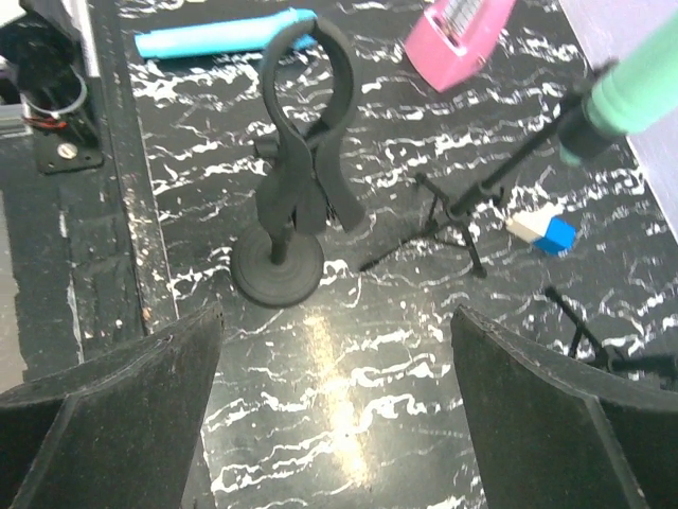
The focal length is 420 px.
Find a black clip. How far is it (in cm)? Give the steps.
Position in the image: (304, 191)
Edges: (304, 22), (310, 235)
Size in the image = sqrt((310 - 304)^2 + (235 - 22)^2) = 213 px
True size ≈ 9.7 cm
Depth = focal length * true size / size in the image = 420 * 9.7 / 213 = 19.1 cm
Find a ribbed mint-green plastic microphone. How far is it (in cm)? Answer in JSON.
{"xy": [637, 92], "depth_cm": 18.8}
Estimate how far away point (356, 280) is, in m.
0.507
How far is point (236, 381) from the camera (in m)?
0.452
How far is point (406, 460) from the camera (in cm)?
46.0
